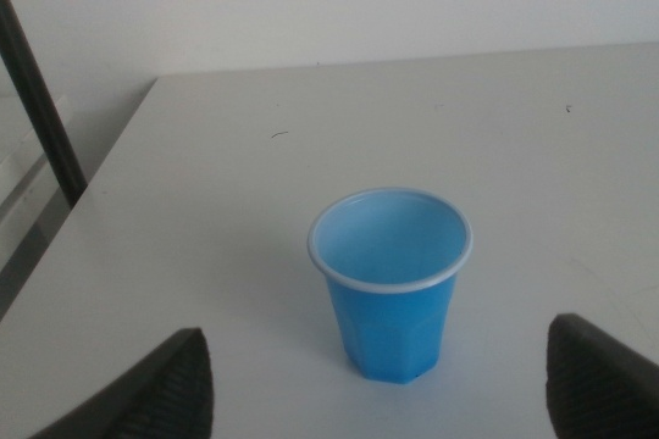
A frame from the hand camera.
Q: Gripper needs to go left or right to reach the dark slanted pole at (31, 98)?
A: left
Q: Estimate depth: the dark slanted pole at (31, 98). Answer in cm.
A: 40.2
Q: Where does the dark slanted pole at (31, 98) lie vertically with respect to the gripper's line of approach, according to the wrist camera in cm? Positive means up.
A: +1.1
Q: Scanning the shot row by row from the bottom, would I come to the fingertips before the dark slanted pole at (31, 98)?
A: yes
